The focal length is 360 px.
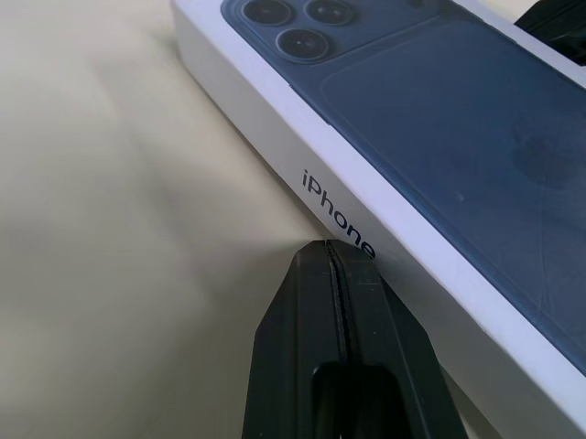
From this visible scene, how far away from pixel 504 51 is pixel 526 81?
0.045 feet

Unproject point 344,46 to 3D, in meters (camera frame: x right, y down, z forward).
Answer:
(0.015, -0.052, 0.107)

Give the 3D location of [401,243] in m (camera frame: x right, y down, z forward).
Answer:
(0.022, 0.005, 0.075)

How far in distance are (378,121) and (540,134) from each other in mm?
46

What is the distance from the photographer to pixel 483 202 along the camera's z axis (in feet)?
0.268

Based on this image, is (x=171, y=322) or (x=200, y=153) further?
(x=200, y=153)

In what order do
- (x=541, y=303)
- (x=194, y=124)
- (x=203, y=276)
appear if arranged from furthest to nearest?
1. (x=194, y=124)
2. (x=203, y=276)
3. (x=541, y=303)

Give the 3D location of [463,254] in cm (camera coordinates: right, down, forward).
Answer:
(3.5, 0.7, 7.4)

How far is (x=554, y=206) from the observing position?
0.279 ft

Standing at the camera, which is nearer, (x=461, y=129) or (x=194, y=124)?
(x=461, y=129)

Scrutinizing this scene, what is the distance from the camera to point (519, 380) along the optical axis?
0.068 m

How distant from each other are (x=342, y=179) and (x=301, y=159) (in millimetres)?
14

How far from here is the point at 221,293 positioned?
9.3 cm

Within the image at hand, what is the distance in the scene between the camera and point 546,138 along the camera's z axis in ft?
0.314

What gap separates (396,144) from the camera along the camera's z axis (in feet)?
0.286

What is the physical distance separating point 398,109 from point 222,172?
5.4 cm

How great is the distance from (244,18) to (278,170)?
48 mm

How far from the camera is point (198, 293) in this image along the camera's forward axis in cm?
9.2

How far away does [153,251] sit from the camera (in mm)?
95

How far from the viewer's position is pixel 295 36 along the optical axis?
106mm

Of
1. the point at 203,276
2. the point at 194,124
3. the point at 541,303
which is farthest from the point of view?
the point at 194,124

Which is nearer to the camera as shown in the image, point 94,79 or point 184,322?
point 184,322

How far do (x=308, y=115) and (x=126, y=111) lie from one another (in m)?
0.064
